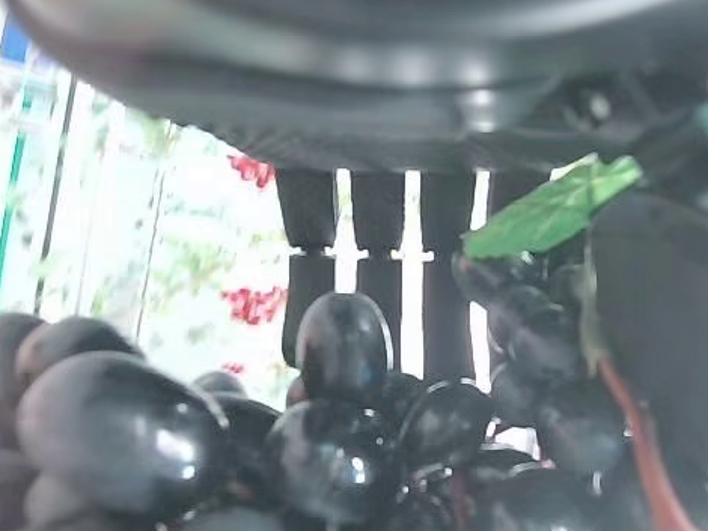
[request] How far from the camera would you say the spot at (140, 101) is in inches?
[reply] 2.5 inches
[request] Depth to the spot at (600, 438), please. [inches]
[reply] 2.7 inches
[request] How long would a straight line from the spot at (356, 331) to the spot at (600, 438) be in inches?
[reply] 1.8 inches
[request] Depth estimate for the spot at (356, 331), please. [inches]
[reply] 3.4 inches
[request] Would the spot at (482, 500) be more than 5 inches from the camera in this shot? Answer yes or no.
[reply] no
[request] Checking: how far is the spot at (186, 110) from my camera right now in inches?
[reply] 2.6 inches
